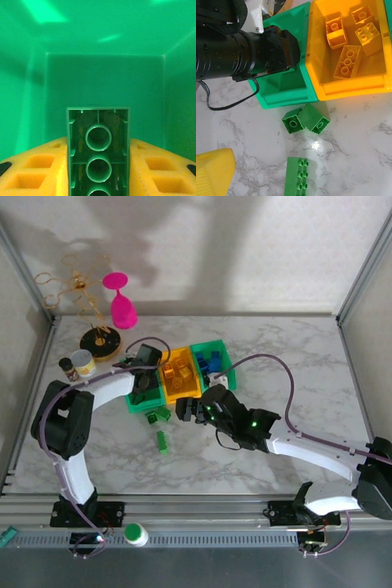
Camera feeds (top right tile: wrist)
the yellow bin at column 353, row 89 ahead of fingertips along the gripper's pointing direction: 16.5 cm
